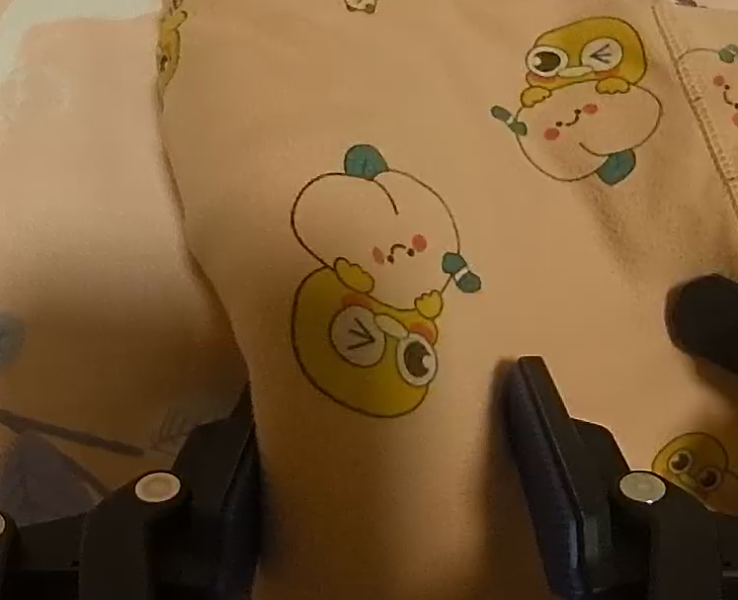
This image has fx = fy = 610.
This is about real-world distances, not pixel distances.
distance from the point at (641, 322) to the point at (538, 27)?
8.7 cm
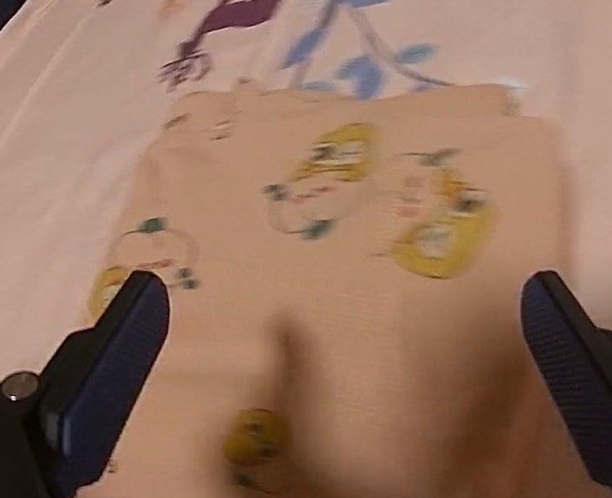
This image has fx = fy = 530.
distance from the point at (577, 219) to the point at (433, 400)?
8.5 cm
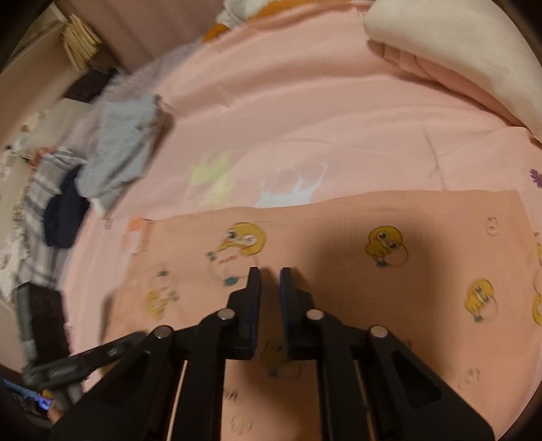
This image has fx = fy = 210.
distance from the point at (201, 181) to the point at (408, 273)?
20.1 cm
